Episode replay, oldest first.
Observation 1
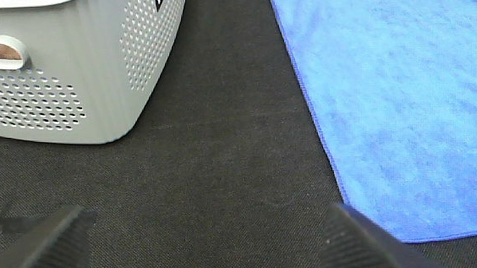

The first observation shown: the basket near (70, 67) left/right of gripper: left
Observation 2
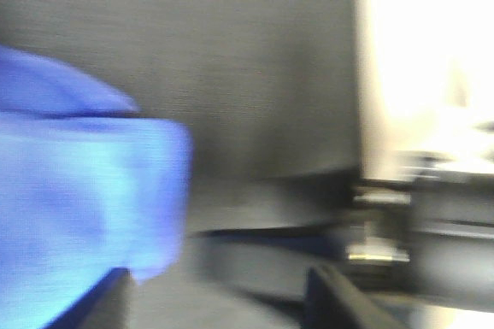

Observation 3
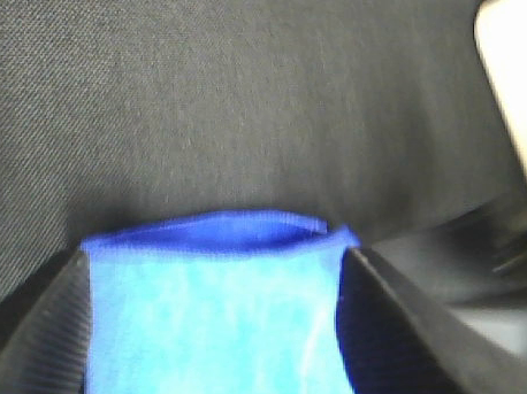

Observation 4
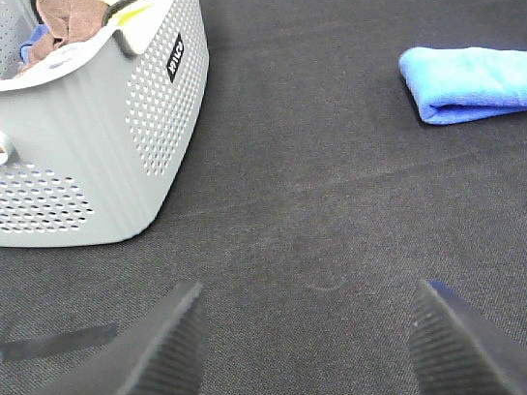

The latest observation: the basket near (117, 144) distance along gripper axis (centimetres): 27.5
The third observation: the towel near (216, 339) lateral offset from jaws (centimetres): right 0.3
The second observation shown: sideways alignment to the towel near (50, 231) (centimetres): left 7.4
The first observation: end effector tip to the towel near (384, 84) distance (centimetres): 44.3
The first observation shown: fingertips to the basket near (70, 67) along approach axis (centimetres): 26.8
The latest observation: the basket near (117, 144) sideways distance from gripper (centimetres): left 14.9
